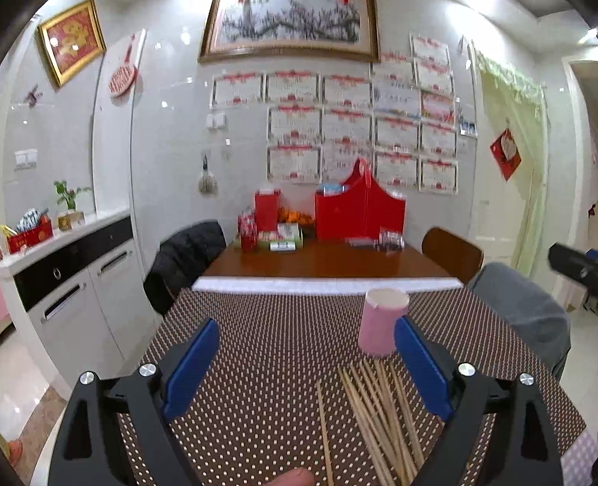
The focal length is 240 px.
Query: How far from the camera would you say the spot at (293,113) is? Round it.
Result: Roughly 109 cm.
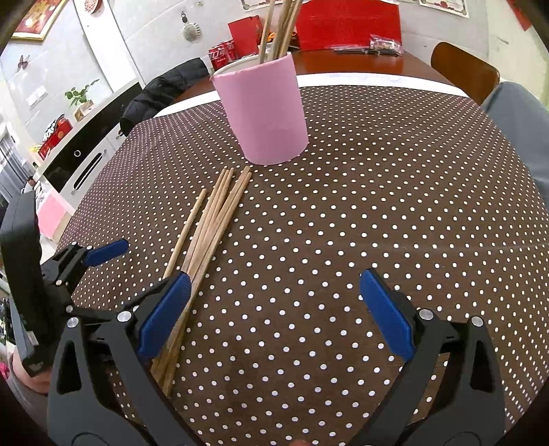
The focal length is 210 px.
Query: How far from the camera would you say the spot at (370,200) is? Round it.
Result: Roughly 17 cm.
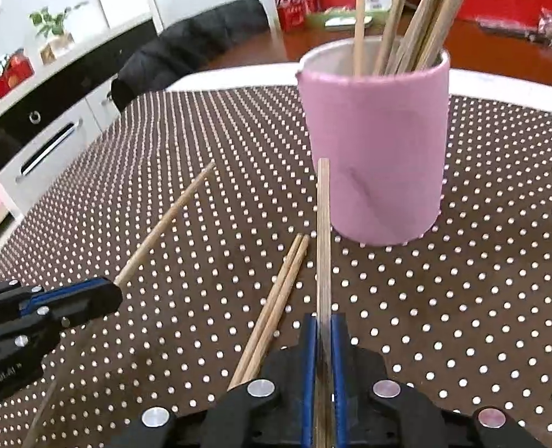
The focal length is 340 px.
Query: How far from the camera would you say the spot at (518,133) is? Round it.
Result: Roughly 25 cm.
